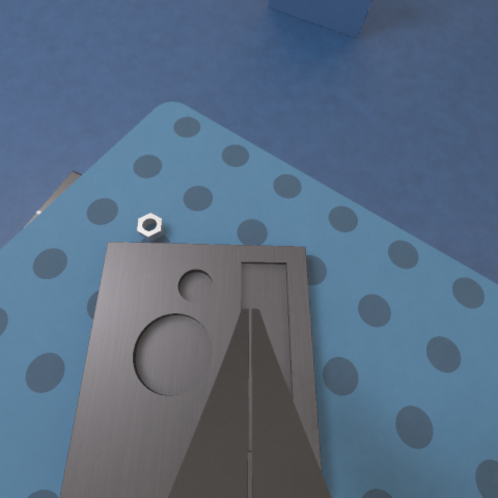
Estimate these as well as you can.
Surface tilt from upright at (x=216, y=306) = 90°
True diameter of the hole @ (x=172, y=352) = 2 inches
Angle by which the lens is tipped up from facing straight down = 23°
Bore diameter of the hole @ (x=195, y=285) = 1 inch
